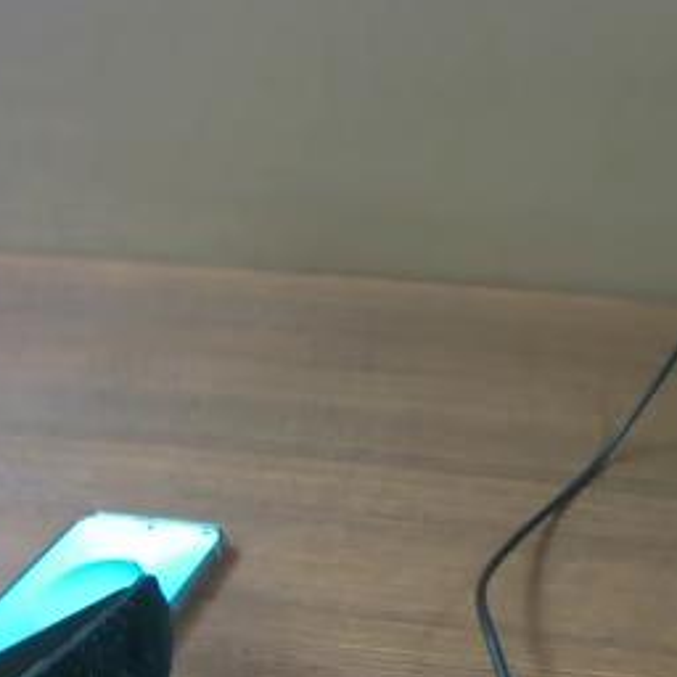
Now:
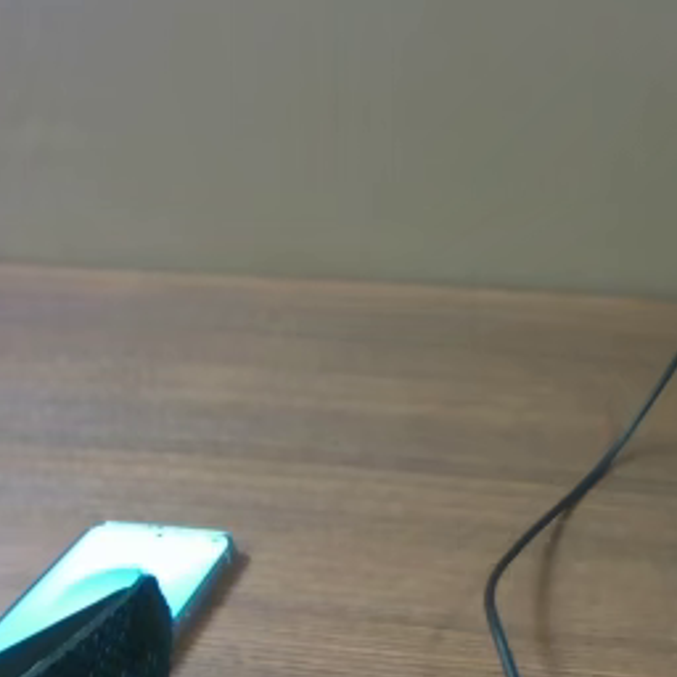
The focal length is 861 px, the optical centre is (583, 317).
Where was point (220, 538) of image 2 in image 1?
[211, 530]
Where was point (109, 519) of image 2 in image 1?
[100, 510]
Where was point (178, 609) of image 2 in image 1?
[172, 605]
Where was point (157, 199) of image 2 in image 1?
[153, 190]
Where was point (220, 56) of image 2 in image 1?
[219, 48]
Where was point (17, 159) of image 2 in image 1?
[12, 148]
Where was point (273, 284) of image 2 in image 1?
[268, 277]
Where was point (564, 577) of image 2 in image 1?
[556, 577]
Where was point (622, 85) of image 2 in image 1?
[622, 86]
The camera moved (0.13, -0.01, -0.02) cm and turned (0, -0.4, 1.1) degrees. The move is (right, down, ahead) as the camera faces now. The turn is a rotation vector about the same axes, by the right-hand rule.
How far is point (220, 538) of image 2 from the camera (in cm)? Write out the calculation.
Match in image 1: (211, 530)
Lens distortion: small
Without the rotation = (211, 530) rotated by (0, 0.4, -1.1) degrees = (222, 536)
Parallax in x = 222 - 220 = 2 px, too small to triangulate
Estimated depth ≈ 37.0 cm
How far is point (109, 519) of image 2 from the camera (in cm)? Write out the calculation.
Match in image 1: (100, 510)
Lens distortion: small
Without the rotation = (100, 510) rotated by (0, 0.4, -1.1) degrees = (112, 518)
Parallax in x = 112 - 109 = 3 px, too small to triangulate
Estimated depth ≈ 39.5 cm
